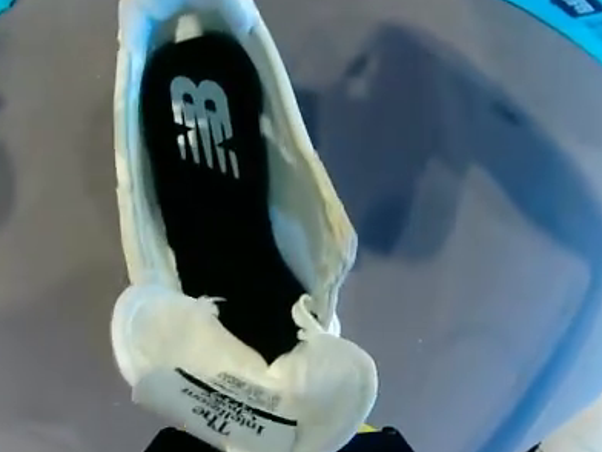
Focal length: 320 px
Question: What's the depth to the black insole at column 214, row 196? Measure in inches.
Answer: around 6.5 inches

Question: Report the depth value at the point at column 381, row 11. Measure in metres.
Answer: around 0.208 metres

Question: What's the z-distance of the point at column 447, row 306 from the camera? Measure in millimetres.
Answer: around 256 millimetres

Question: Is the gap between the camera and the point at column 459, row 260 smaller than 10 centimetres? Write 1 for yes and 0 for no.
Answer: 0

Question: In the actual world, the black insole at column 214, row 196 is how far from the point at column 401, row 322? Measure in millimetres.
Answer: around 177 millimetres

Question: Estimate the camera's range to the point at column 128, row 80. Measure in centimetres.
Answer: around 10.4 centimetres

